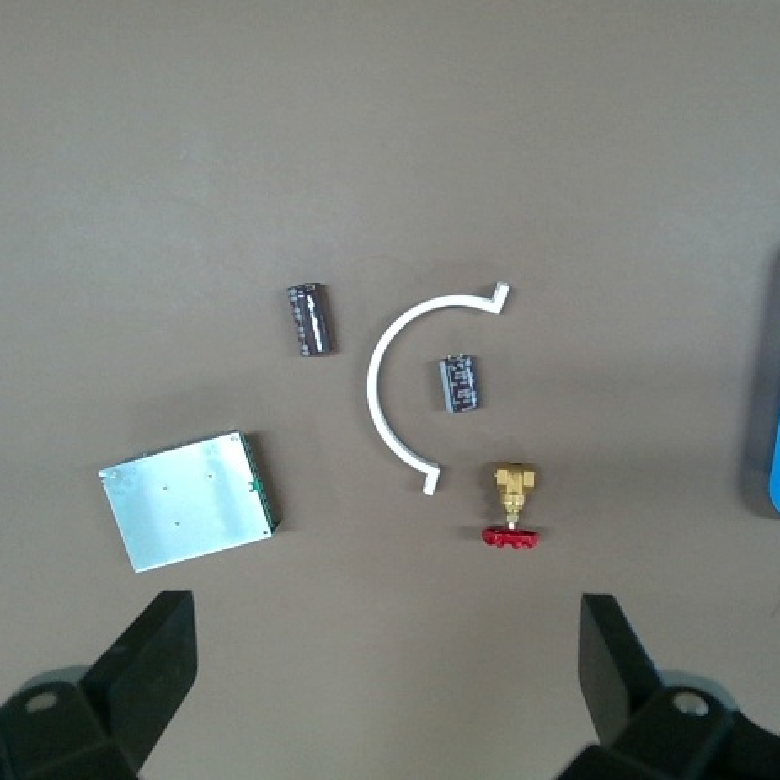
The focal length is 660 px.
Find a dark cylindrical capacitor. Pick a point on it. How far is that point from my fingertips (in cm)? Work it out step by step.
Where the fingertips would meet: pixel (387, 629), depth ≈ 16.4 cm
Dark cylindrical capacitor: pixel (309, 295), depth ≈ 56.5 cm
Forward = object depth − fingertip depth = 56.5 − 16.4 = 40.1 cm
Right of the fingertips ≈ -9.3 cm
Down from the fingertips ≈ -13.8 cm
Straight-line distance = √(forward² + right² + down²) = √(40.1² + (-9.3)² + (-13.8)²) = 43.4 cm
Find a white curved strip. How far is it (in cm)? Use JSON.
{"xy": [454, 300], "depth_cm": 56.6}
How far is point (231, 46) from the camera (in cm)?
55.9
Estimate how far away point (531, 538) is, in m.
0.581
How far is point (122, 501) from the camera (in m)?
0.570
